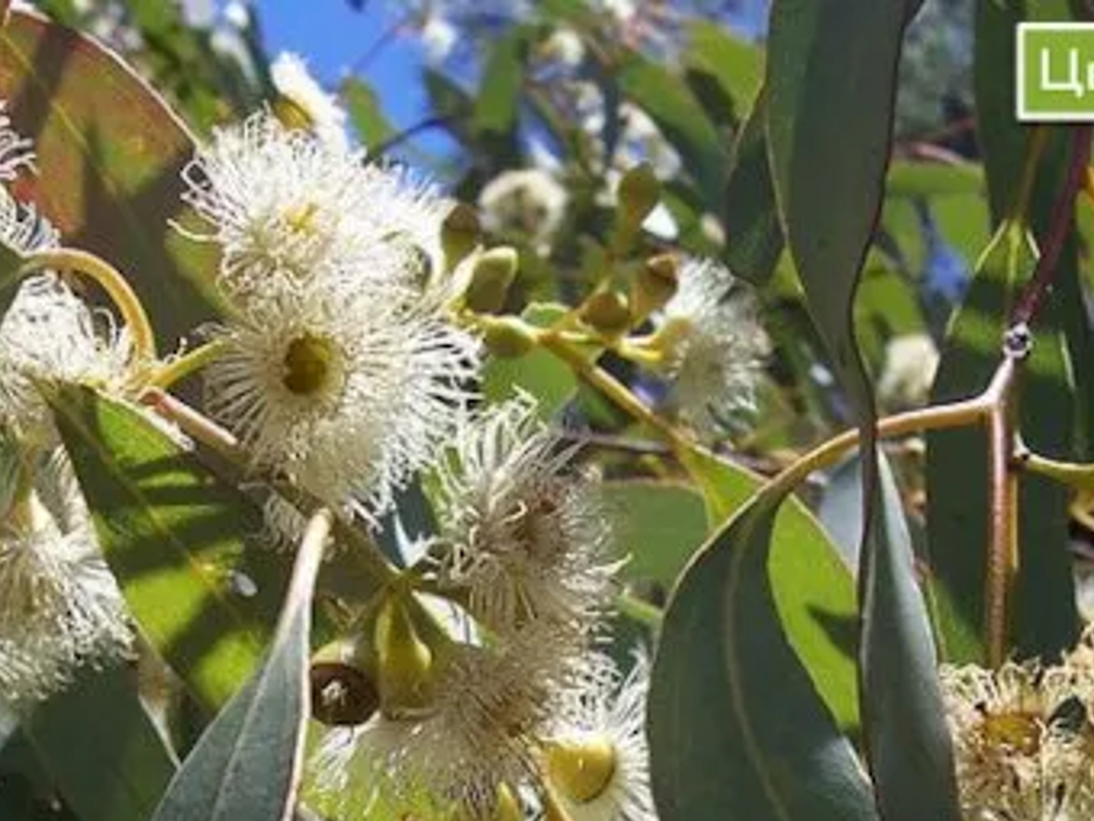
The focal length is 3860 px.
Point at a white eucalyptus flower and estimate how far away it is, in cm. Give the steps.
Pixel: (339, 384)
Edges: (201, 371), (464, 400)
Apparent size = √((464 - 201)² + (400 - 371)²) = 265 px
Physical size ≈ 2.5 cm
Depth = focal length · physical size / apparent size = 3860 · 2.5 / 265 = 36.4 cm
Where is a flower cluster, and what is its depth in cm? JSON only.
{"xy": [461, 693], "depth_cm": 35.7}
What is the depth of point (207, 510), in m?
0.375
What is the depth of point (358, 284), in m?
0.374
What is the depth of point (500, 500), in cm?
36.1
